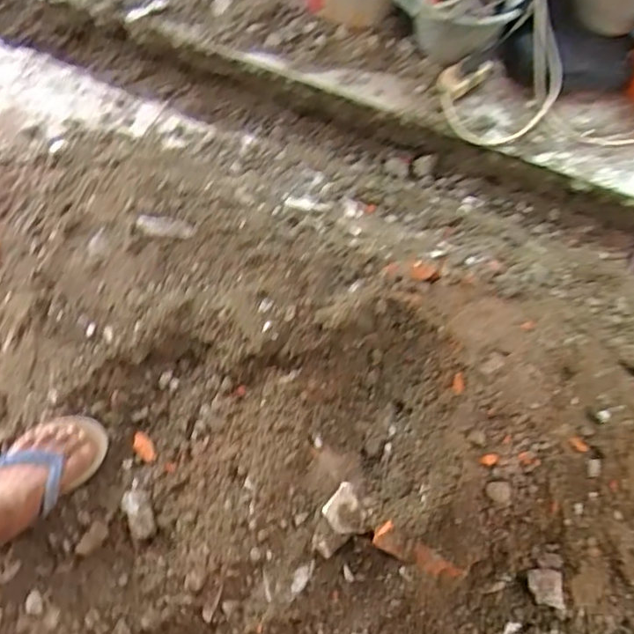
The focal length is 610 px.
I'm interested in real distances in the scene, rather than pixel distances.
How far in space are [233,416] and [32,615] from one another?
0.393m

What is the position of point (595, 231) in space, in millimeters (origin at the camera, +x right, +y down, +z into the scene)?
(685, -211, 1475)

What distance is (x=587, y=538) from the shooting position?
91.6 centimetres

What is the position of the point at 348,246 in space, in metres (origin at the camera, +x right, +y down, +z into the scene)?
(0.057, -0.127, 1.106)

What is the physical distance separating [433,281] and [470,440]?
274 millimetres

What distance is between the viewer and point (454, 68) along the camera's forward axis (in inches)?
55.80

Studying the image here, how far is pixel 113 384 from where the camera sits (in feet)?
3.255

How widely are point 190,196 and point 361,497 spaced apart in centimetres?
58.5

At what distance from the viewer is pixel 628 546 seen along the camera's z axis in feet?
3.074

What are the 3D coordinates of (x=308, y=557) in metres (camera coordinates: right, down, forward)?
(-0.011, 0.337, 0.874)

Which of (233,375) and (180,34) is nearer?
(233,375)

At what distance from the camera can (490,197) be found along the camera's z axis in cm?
150.7

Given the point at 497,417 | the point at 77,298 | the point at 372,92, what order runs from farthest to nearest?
the point at 372,92
the point at 77,298
the point at 497,417

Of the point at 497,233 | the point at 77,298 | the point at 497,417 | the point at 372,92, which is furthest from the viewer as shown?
the point at 372,92

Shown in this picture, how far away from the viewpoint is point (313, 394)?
0.919 m

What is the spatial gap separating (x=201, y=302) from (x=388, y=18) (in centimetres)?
91.1

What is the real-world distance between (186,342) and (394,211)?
558 mm

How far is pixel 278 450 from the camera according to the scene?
0.899 meters

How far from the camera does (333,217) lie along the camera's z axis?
3.982 ft

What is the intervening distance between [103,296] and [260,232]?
0.277 meters

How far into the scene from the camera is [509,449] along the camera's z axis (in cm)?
87.0

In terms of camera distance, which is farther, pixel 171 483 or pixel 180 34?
pixel 180 34
